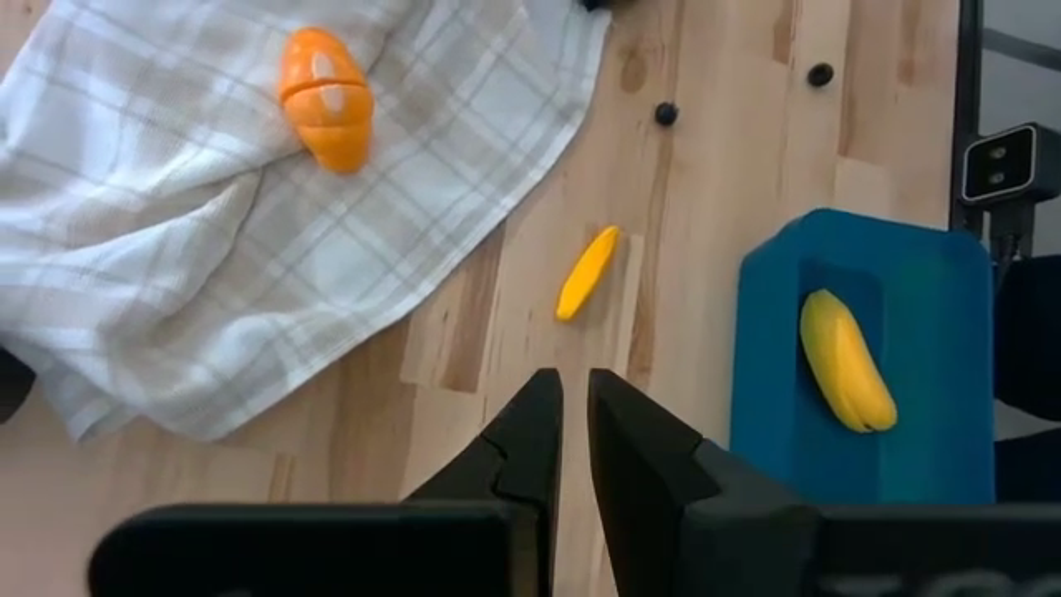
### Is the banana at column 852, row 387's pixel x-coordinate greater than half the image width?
yes

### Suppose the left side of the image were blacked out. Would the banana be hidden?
no

